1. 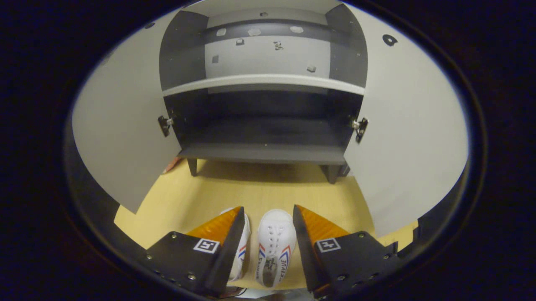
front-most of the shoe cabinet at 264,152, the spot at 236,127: The shoe cabinet at 264,152.
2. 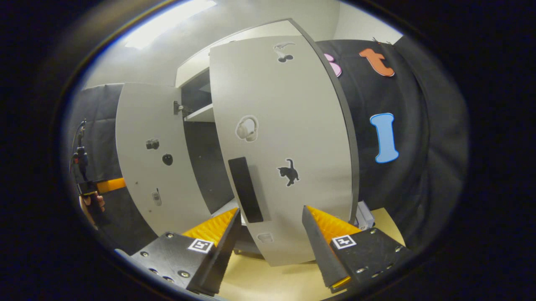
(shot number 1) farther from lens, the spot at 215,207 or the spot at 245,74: The spot at 245,74.
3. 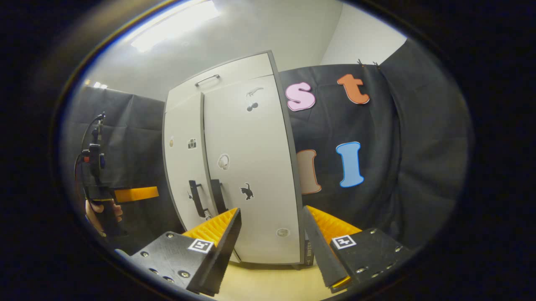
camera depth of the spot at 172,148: 466 mm.
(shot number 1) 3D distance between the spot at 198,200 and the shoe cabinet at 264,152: 267 mm.
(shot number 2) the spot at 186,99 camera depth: 446 mm.
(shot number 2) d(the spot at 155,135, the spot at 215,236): 413 mm.
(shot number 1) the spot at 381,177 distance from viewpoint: 186 mm.
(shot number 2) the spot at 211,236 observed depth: 82 mm.
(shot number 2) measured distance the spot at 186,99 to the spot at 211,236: 574 mm.
